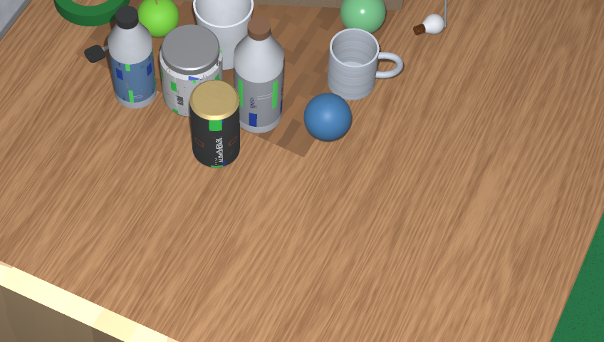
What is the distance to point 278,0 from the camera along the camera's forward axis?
2.04 m

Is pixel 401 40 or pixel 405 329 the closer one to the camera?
pixel 405 329

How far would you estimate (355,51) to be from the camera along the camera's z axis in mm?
1971

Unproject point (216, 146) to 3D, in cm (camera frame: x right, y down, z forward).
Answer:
(-11.5, -3.3, 184.1)

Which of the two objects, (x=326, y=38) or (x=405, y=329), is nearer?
(x=405, y=329)

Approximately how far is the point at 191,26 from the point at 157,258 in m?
0.33

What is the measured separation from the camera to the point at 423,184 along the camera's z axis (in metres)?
1.89

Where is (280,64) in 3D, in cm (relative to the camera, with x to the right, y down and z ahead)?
(-2.9, -14.1, 181.7)

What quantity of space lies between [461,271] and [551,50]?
15.96 inches

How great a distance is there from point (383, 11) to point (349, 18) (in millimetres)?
52

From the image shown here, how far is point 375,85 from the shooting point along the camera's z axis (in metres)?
1.98

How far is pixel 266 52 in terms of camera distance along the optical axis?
1.79 metres

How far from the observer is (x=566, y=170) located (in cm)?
190.6

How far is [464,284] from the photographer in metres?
1.80

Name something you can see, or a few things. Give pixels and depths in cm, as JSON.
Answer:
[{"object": "bottle", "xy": [259, 77], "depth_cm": 181.4}, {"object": "bulb", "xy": [430, 25], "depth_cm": 200.8}]

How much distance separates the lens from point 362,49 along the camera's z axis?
6.436ft

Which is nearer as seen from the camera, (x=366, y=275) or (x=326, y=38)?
(x=366, y=275)

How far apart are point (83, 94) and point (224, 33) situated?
0.23 m
